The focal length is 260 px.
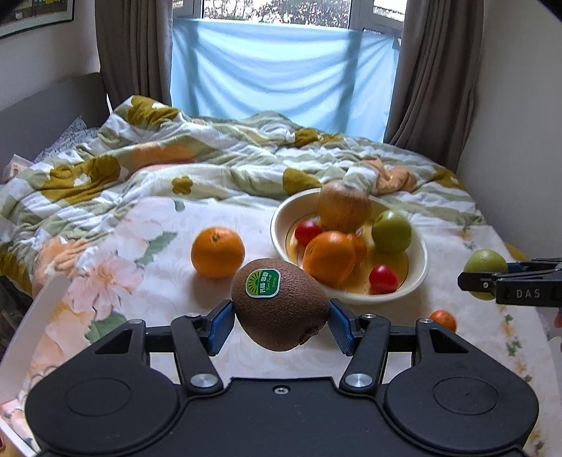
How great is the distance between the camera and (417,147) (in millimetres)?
1260

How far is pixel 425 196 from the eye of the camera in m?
0.834

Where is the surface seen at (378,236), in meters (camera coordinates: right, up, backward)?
(0.120, 0.011, -0.307)

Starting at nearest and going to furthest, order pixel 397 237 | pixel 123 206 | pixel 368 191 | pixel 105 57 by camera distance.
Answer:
pixel 397 237, pixel 123 206, pixel 368 191, pixel 105 57

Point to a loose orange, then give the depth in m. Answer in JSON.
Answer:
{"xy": [218, 251], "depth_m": 0.258}

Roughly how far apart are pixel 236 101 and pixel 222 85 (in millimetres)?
134

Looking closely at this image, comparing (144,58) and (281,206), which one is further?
(144,58)

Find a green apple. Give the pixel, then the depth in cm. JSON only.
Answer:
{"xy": [392, 232], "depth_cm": 29.9}

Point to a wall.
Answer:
[520, 141]

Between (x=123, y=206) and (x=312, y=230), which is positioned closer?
(x=312, y=230)

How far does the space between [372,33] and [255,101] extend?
2.630 feet

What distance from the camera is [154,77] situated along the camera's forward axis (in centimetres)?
111.7

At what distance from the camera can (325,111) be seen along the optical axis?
4.485ft

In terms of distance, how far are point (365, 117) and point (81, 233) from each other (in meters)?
1.508

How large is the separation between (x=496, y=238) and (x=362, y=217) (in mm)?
308

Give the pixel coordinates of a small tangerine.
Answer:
(443,319)

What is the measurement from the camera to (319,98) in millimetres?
1321

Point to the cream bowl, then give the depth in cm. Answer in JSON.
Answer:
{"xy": [420, 260], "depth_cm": 28.9}

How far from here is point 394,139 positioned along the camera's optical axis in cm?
128.8

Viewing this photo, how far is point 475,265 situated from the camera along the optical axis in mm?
205

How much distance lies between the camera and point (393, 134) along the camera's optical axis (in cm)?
129.5

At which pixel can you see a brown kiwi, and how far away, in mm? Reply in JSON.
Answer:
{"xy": [281, 302], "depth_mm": 125}

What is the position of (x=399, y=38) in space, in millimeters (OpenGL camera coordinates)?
(654, 1144, -996)
